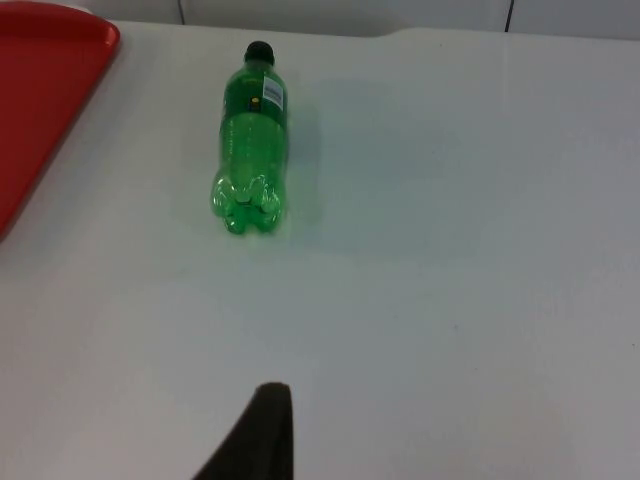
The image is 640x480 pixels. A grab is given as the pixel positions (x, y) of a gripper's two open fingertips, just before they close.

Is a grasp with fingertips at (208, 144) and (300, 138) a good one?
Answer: Yes

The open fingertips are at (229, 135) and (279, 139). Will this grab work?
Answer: No

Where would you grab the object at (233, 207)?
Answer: [[210, 145], [298, 144]]

